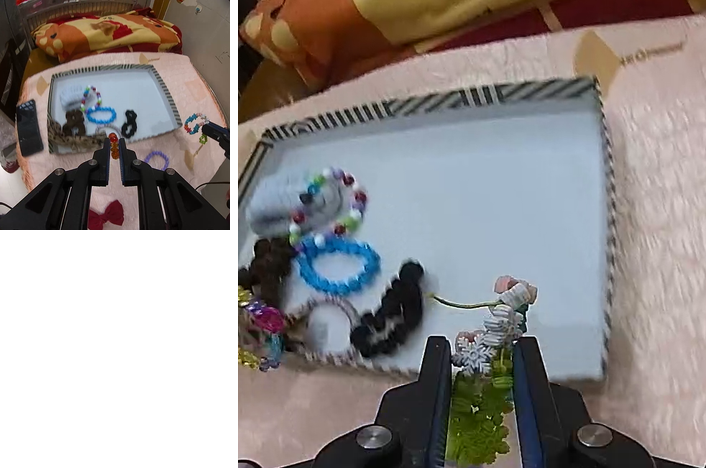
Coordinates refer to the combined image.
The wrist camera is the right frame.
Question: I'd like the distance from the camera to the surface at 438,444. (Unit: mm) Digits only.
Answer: 77

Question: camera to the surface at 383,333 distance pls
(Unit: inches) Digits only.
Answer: 11.0

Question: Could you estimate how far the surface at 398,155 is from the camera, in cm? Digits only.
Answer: 37.5

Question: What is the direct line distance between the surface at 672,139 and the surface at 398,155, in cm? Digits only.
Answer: 22.6

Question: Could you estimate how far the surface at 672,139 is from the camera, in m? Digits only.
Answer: 0.310

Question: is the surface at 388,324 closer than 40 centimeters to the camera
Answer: Yes

